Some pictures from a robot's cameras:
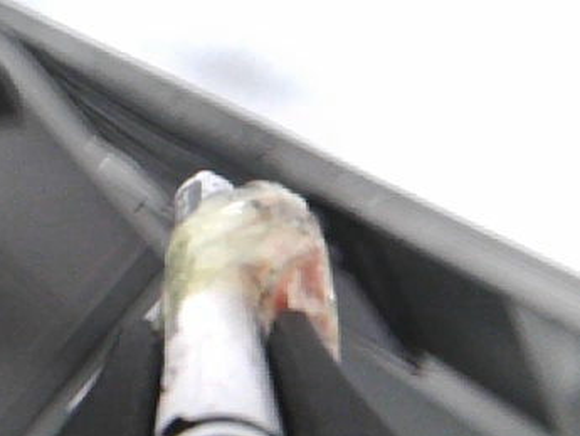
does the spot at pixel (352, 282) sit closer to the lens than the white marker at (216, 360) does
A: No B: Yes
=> A: No
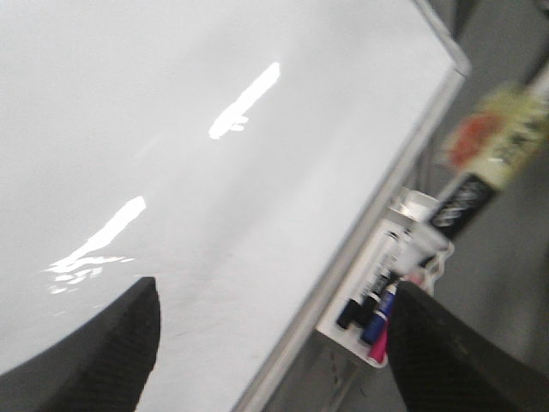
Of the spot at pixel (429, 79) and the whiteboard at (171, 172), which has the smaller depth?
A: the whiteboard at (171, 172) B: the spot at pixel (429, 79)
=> A: the whiteboard at (171, 172)
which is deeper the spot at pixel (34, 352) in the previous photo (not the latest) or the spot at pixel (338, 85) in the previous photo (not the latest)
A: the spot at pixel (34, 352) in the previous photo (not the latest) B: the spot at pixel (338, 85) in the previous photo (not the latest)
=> A: the spot at pixel (34, 352) in the previous photo (not the latest)
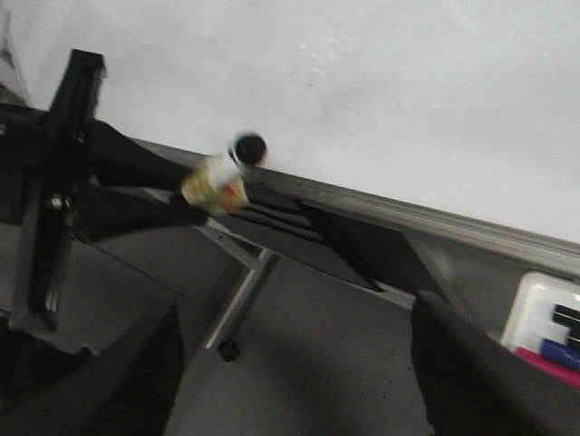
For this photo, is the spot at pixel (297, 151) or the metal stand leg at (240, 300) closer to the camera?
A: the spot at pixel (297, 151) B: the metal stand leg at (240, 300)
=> A: the spot at pixel (297, 151)
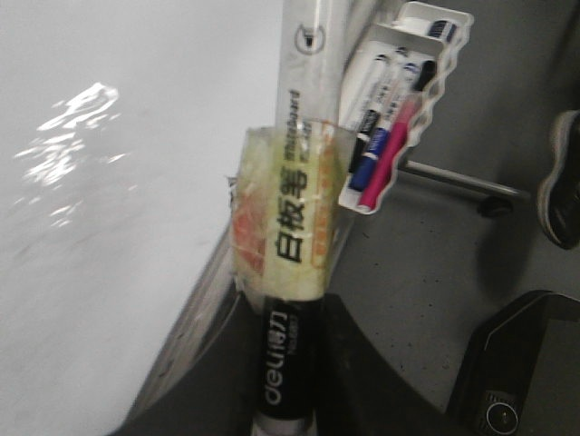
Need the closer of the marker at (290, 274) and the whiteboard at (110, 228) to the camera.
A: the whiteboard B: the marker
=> B: the marker
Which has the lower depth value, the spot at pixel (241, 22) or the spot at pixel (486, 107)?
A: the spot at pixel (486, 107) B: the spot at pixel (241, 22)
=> B: the spot at pixel (241, 22)
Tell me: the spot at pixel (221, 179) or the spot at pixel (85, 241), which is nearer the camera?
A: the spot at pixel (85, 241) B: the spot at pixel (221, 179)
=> A: the spot at pixel (85, 241)
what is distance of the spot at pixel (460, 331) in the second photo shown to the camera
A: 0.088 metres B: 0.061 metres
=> A: 0.088 metres
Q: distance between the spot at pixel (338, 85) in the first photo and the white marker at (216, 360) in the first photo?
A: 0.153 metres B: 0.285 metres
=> B: 0.285 metres
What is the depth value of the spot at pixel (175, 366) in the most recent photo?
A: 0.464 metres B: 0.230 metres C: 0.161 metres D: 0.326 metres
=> B: 0.230 metres
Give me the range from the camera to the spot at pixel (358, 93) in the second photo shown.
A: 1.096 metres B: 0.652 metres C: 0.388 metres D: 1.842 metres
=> C: 0.388 metres
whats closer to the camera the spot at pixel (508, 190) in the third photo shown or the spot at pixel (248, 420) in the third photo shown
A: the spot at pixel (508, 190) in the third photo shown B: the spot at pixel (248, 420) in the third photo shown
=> A: the spot at pixel (508, 190) in the third photo shown
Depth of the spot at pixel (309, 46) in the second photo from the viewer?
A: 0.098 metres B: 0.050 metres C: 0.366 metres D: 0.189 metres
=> C: 0.366 metres
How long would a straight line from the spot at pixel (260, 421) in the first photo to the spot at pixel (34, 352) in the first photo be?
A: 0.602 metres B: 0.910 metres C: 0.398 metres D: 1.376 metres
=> D: 1.376 metres
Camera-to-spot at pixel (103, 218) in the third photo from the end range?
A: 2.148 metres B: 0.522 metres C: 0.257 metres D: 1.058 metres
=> C: 0.257 metres
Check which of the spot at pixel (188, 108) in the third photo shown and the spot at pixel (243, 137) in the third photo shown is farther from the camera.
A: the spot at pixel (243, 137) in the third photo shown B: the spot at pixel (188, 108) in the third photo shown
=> B: the spot at pixel (188, 108) in the third photo shown
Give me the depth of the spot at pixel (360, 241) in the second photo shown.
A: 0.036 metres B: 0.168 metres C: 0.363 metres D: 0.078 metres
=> C: 0.363 metres
